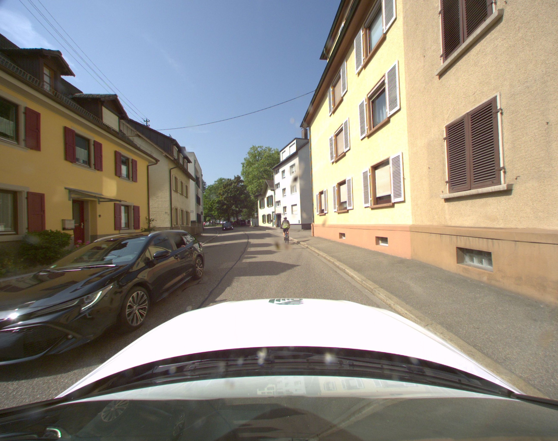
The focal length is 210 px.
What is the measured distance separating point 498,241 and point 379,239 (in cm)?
448

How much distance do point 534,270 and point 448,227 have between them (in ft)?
5.76

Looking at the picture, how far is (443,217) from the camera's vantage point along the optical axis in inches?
194

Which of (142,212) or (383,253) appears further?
(142,212)

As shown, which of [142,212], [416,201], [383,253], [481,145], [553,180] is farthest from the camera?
[142,212]

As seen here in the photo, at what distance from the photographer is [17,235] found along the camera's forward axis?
6334 millimetres

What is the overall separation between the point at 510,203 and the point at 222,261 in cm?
788

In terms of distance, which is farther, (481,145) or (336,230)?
(336,230)

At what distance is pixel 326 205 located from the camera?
13.5 meters

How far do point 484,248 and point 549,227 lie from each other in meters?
1.00

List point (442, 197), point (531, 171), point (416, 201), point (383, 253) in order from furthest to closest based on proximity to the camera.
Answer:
point (383, 253), point (416, 201), point (442, 197), point (531, 171)

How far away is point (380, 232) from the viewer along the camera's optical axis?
7.66 metres

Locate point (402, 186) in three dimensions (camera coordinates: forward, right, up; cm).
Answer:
(649, 371, 101)

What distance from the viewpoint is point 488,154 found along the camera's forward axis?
3760mm

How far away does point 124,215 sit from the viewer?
11.8 meters

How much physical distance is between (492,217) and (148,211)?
15.9 meters

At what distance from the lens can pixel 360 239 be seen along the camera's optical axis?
9.14m

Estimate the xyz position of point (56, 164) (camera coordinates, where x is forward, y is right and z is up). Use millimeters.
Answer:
(7645, -8292, 1976)

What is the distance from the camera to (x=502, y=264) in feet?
11.6

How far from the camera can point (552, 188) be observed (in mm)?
2900

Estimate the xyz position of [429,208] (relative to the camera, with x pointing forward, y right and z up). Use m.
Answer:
(5.41, 3.80, 0.28)

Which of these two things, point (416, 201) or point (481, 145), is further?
point (416, 201)

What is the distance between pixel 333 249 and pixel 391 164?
4194 millimetres
